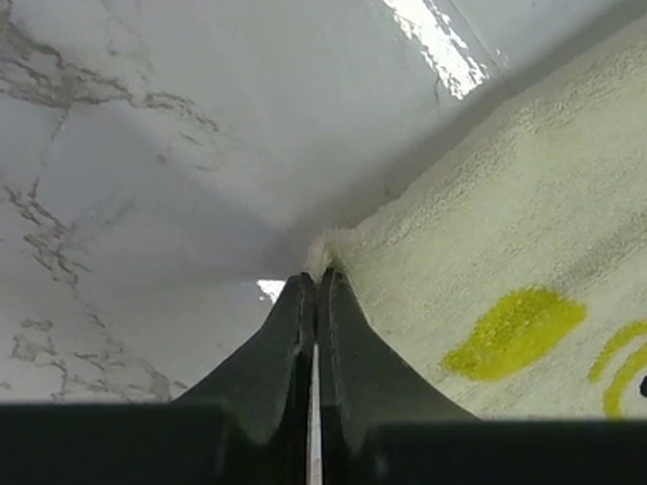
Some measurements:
**Question:** From where this photo was taken, how far away is pixel (222, 155)?
**Answer:** The depth at pixel (222, 155) is 0.139 m.

**Question:** distance pixel (222, 155) and pixel (57, 102)
**Answer:** The distance separating pixel (222, 155) and pixel (57, 102) is roughly 0.034 m.

**Question:** Report the depth value at pixel (606, 311).
**Answer:** The range from the camera to pixel (606, 311) is 0.183 m.

**Question:** Let me know the depth of pixel (496, 20).
**Answer:** From the viewpoint of this photo, pixel (496, 20) is 0.141 m away.

**Question:** what is distance of pixel (69, 163) to the camera
**Answer:** Pixel (69, 163) has a depth from the camera of 0.132 m.

**Question:** How much distance lies between pixel (263, 72) and pixel (351, 108), point to point?
**Answer:** The distance of pixel (263, 72) from pixel (351, 108) is about 0.021 m.

